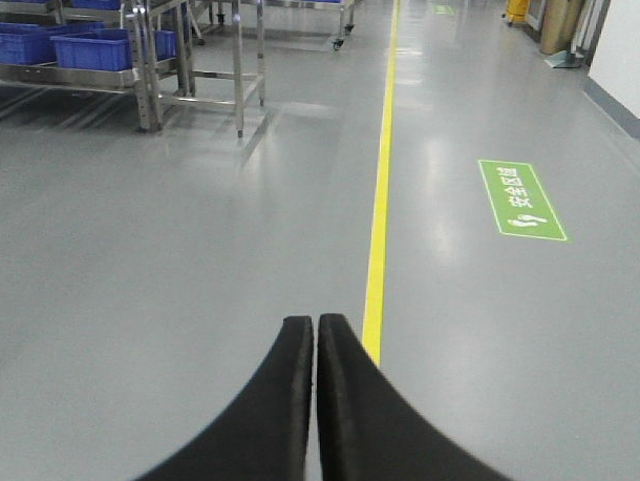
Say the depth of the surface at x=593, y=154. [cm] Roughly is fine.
285 centimetres.
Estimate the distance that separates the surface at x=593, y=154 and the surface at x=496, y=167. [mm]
The distance is about 626 millimetres.
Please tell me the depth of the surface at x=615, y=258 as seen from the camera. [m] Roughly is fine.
Estimated at 1.99 metres.
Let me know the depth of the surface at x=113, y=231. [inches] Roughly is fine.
I'd estimate 78 inches.
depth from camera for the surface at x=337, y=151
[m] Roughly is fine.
I'd estimate 2.73 metres.
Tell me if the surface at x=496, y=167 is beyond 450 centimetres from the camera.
no
